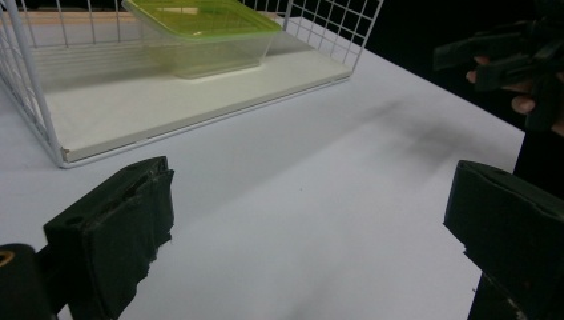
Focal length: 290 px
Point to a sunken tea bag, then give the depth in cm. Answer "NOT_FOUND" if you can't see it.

NOT_FOUND

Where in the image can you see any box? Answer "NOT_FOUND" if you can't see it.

x=205, y=34

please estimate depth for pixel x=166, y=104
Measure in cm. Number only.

26

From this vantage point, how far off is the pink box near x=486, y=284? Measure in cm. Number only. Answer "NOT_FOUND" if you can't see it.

NOT_FOUND

